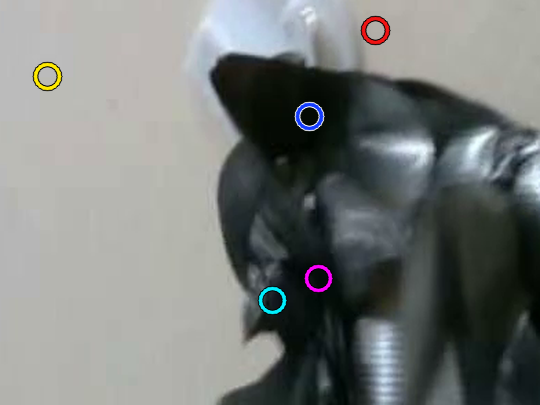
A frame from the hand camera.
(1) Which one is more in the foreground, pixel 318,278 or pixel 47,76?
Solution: Pixel 318,278.
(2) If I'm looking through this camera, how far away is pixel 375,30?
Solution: 159 mm.
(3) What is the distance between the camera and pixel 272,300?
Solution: 114 mm.
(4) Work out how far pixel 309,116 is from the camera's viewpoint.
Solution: 122 mm.
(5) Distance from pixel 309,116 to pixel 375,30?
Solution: 45 mm.
